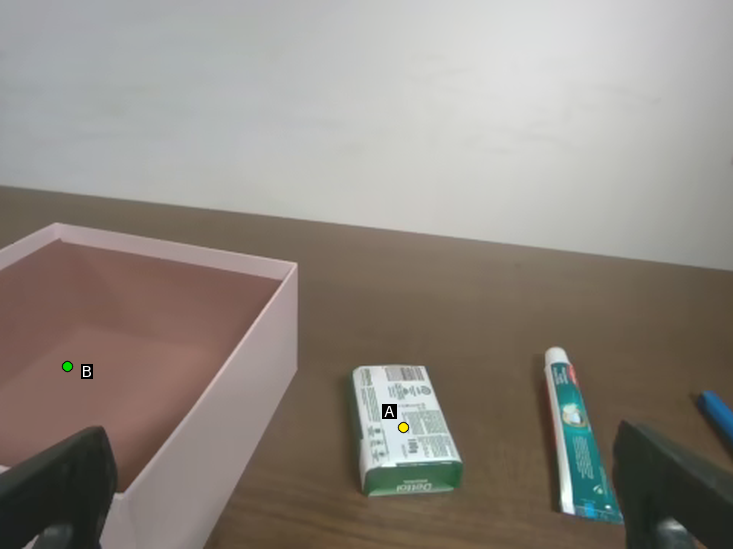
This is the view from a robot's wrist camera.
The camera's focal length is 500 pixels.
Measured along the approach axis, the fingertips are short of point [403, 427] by 16.0 centimetres.
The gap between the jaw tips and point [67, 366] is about 34.6 centimetres.
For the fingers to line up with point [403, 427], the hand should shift 3.0 centimetres right.
